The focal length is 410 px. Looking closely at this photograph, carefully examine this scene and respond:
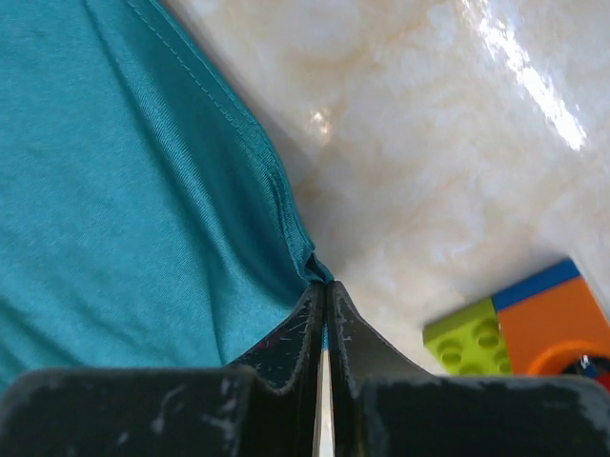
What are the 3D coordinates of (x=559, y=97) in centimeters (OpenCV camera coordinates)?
(7.8, -4.0, 12.0)

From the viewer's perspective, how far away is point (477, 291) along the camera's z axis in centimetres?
15.8

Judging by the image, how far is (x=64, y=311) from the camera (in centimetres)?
21.6

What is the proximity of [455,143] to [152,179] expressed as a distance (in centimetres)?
11.4

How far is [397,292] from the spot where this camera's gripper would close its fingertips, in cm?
3.5

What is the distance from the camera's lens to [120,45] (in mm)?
140

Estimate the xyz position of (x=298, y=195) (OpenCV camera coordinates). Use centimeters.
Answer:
(-0.2, -1.2, 15.4)

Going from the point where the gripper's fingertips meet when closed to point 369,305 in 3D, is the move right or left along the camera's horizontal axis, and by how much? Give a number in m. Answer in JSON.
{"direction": "right", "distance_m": 0.019}

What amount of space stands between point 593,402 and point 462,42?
115 millimetres

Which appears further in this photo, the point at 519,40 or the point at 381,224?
the point at 381,224

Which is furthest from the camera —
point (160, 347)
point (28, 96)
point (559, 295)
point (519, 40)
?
point (160, 347)

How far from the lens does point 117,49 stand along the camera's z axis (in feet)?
0.464

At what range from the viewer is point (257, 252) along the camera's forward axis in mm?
171

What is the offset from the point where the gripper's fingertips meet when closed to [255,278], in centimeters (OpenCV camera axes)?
(-2.8, -0.1, 2.5)

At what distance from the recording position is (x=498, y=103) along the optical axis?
0.409ft

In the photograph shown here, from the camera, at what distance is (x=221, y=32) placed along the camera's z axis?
13.3cm

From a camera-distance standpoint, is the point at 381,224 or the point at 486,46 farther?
the point at 381,224

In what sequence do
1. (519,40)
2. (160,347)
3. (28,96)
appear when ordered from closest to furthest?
(519,40) → (28,96) → (160,347)

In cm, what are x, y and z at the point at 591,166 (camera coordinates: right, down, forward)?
(9.4, -2.1, 12.7)

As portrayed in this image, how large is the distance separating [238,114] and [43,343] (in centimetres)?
17.7

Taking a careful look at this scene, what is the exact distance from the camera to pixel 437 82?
126 mm

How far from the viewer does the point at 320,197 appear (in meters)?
0.153

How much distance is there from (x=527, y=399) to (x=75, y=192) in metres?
0.190

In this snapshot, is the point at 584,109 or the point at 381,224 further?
the point at 381,224

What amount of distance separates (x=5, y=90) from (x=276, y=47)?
10.9 centimetres

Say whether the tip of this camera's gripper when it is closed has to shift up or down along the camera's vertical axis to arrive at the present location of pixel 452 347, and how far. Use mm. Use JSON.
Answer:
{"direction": "down", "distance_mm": 26}

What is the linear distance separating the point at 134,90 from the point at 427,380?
0.148 meters
